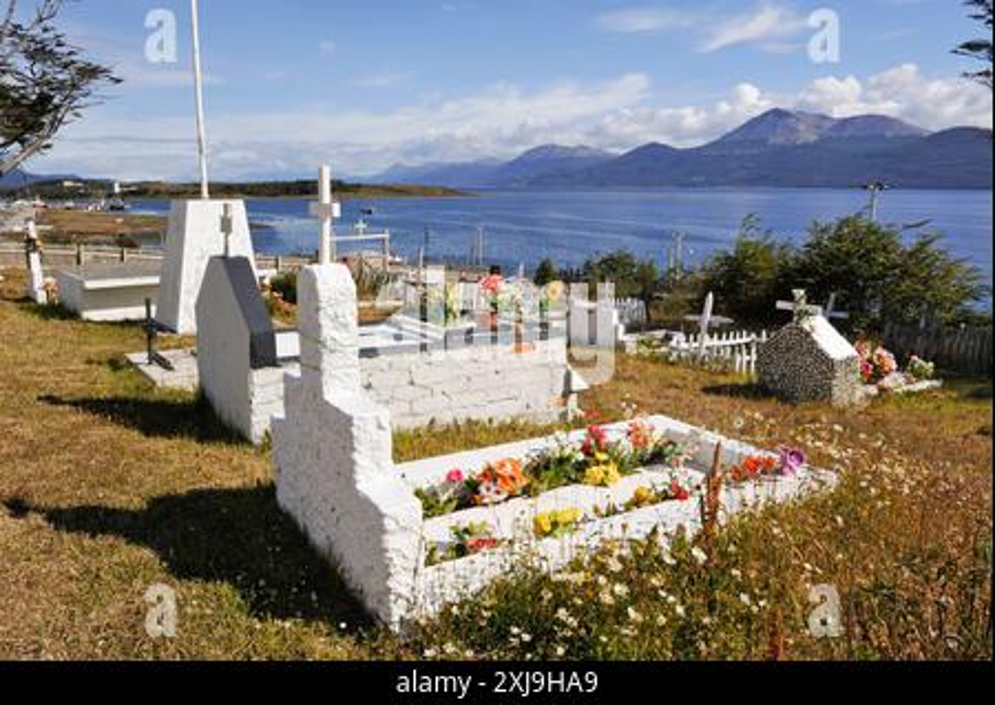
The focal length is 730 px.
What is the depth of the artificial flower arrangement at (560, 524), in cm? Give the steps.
Endpoints: (533, 527), (582, 515)
Real span ≈ 31.6 cm
Span in pixels = sqrt((582 - 533)^2 + (527 - 515)^2) = 50 px
Depth = focal length * real span / span in pixels = 730 * 31.6 / 50 = 461.4 cm
